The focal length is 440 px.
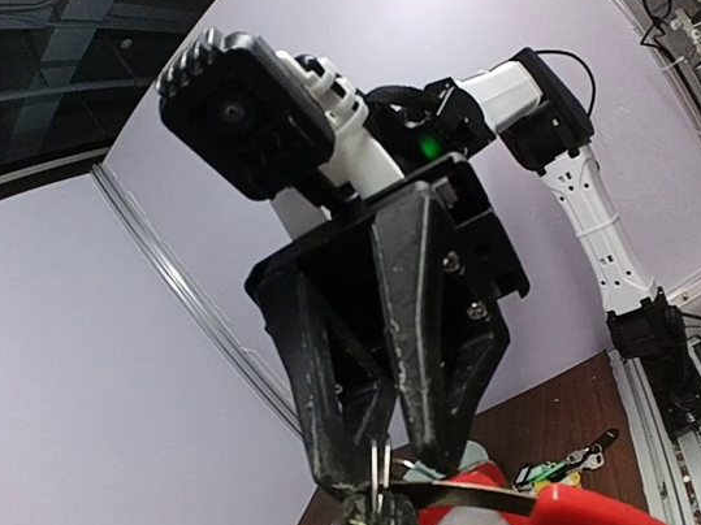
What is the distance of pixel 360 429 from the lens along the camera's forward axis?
12.8cm

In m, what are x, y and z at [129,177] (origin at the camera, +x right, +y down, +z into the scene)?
(-0.520, -0.204, 0.932)

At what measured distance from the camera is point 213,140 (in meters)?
0.121

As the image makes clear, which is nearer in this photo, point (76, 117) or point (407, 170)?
point (407, 170)

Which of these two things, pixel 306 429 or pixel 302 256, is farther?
pixel 302 256

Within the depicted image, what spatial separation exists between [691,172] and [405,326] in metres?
0.695

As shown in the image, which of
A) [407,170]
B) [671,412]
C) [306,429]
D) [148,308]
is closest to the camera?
[306,429]

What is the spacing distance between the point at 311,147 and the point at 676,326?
48.1cm

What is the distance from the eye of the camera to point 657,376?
448mm

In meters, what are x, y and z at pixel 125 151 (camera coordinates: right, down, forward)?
(-0.525, -0.263, 0.912)

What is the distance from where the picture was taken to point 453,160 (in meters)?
0.148

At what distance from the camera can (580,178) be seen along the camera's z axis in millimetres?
426

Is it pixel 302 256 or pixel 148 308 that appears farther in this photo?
pixel 148 308

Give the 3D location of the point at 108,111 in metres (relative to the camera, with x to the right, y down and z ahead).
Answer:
(-1.867, -1.179, 2.903)

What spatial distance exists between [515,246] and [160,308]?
748 mm

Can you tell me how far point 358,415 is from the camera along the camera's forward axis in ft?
0.460

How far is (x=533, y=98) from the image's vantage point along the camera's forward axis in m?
0.404

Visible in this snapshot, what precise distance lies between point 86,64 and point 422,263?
3.224 meters

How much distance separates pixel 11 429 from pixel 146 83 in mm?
2886

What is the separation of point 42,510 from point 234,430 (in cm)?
45.0

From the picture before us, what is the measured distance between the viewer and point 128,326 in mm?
829

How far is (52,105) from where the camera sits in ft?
7.703

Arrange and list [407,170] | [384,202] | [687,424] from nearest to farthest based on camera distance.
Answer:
[384,202]
[407,170]
[687,424]
